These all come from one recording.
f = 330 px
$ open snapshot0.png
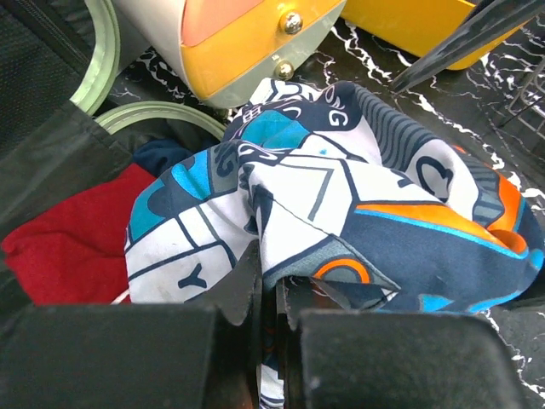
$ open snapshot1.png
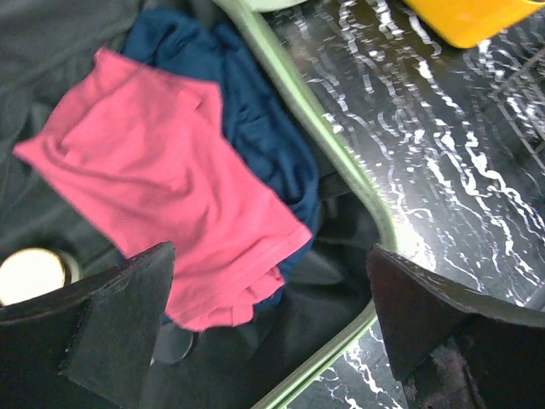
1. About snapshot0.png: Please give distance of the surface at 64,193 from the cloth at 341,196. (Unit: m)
Approximately 0.320 metres.
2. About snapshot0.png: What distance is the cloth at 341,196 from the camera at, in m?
Depth: 0.102 metres.
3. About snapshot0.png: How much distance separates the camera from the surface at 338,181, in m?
About 0.106 metres.
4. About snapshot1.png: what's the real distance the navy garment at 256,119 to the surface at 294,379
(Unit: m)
Close to 0.244 metres.
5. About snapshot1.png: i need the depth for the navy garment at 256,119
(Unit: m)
It's roughly 0.339 metres from the lens.
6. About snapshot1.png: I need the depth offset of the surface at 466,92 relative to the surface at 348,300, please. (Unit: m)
It's 0.166 metres farther away.
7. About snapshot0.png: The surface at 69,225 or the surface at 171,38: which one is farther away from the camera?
Farther: the surface at 69,225
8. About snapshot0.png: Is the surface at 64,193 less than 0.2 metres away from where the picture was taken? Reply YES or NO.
NO.
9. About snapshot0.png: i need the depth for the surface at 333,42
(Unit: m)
The depth is 0.478 metres.
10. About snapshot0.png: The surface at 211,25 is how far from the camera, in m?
Approximately 0.264 metres.
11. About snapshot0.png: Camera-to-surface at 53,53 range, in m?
0.268 metres from the camera.
